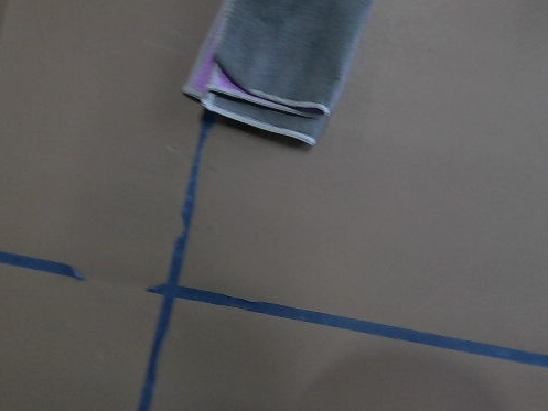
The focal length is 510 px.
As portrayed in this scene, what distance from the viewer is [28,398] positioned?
42.2 cm

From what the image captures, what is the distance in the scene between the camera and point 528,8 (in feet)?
1.465

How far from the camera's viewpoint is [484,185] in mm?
435

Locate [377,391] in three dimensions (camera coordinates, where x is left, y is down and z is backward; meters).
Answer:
(-0.085, 0.154, -0.421)

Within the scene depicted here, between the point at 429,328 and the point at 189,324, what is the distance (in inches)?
7.89

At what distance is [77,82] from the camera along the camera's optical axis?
44.3cm

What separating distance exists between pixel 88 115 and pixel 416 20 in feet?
0.974

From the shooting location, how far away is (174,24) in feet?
1.466

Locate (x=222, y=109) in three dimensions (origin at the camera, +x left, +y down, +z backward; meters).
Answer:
(0.044, -0.081, -0.429)

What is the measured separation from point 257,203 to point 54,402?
237 millimetres

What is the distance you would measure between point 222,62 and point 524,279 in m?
0.312

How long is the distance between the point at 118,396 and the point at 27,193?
189mm

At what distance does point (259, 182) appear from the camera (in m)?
0.436

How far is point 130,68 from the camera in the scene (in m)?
0.444

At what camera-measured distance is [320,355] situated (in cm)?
42.4

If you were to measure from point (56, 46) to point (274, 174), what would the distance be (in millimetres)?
222

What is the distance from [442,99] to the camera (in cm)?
44.0

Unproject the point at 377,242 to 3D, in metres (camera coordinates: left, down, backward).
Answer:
(-0.088, 0.032, -0.431)
